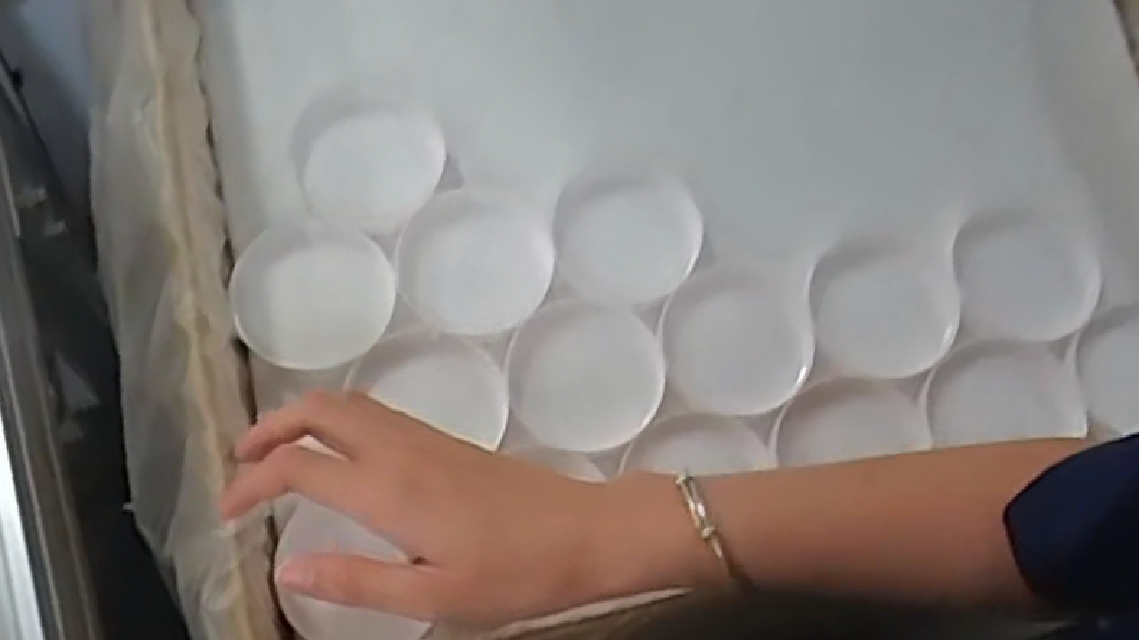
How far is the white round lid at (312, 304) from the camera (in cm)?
53.2
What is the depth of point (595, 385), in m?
0.526
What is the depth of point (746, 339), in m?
0.543
